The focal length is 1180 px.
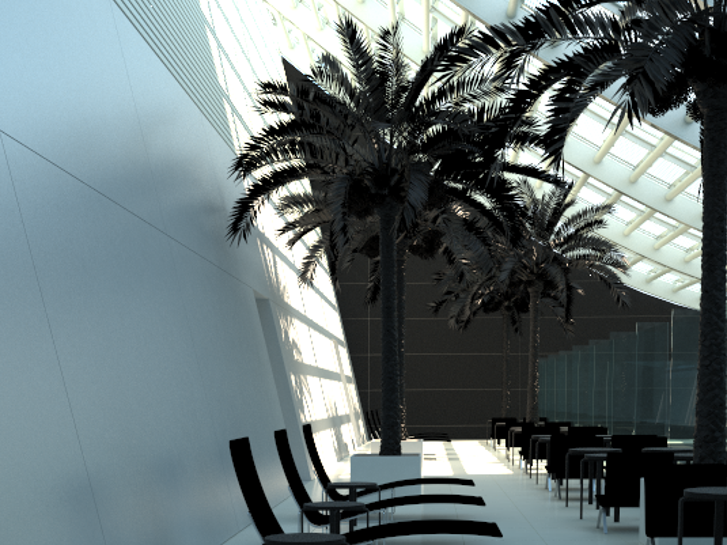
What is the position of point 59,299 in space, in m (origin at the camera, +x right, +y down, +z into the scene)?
(-2.11, 0.20, 8.42)

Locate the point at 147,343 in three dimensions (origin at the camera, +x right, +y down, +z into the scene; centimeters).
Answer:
(-194, 63, 1079)

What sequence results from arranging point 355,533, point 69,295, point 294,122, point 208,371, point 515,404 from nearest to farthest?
point 69,295 < point 355,533 < point 208,371 < point 294,122 < point 515,404

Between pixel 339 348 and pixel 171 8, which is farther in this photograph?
pixel 339 348

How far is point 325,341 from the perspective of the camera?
105 ft

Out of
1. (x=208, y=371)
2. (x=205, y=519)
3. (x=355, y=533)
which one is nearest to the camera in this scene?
(x=355, y=533)

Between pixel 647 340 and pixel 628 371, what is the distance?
2879 millimetres

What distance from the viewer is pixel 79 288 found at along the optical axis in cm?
903

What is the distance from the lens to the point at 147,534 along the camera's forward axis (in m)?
8.97

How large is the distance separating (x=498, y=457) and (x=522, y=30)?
18.6 metres

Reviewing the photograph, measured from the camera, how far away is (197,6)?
21.5 metres

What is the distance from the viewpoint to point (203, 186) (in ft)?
55.0

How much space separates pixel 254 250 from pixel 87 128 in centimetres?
1027

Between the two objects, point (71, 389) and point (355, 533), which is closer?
point (71, 389)

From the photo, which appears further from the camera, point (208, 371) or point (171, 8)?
point (171, 8)

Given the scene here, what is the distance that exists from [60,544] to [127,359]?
305cm

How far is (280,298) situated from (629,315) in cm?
2122

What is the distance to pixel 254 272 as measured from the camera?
795 inches

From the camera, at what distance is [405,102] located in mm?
17065

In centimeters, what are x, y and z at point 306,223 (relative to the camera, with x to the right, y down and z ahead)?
(-104, -84, 2237)

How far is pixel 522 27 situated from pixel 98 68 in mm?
3980

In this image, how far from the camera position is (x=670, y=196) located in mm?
28773

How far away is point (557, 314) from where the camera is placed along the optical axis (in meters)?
41.7
